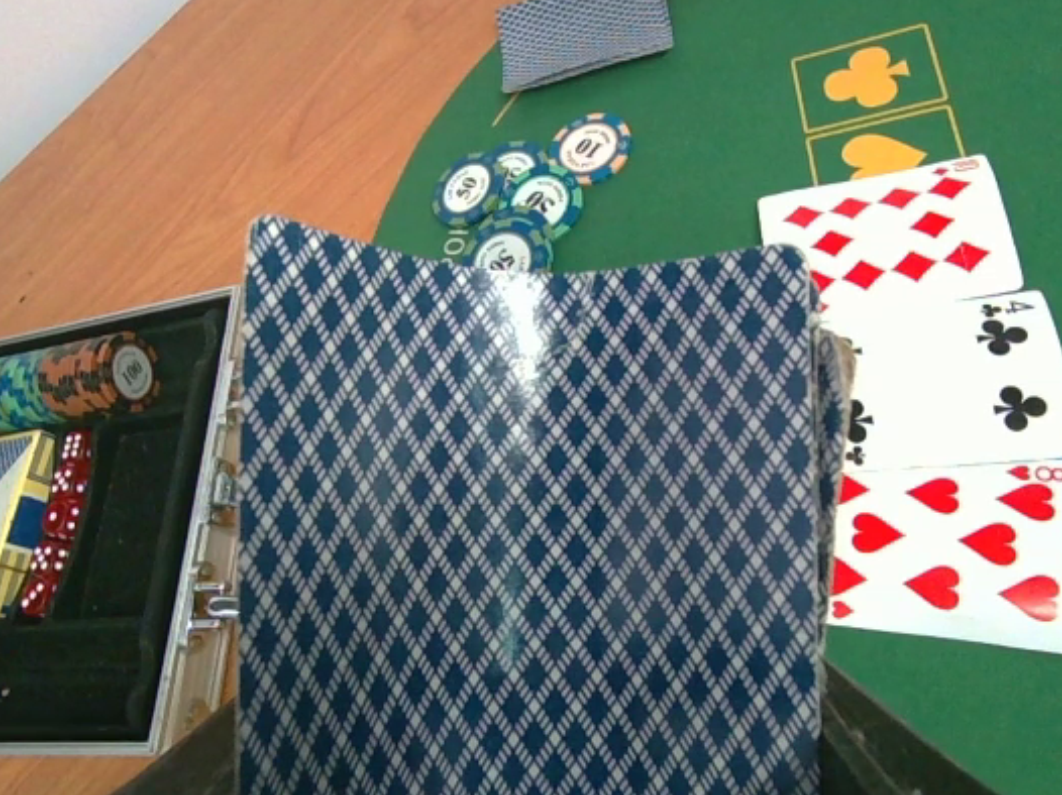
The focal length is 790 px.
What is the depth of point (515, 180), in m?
0.37
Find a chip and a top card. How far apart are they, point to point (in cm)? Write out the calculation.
Chip: at (594, 148), depth ≈ 36.5 cm
Top card: at (913, 235), depth ≈ 29.3 cm
Difference across the image ≈ 12.6 cm
Depth difference = 36.5 - 29.3 = 7.2 cm
Distance = sqrt(difference across the image^2 + depth difference^2) = sqrt(12.6^2 + 7.2^2) = 14.5 cm
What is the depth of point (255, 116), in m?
0.48
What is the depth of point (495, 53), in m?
0.42
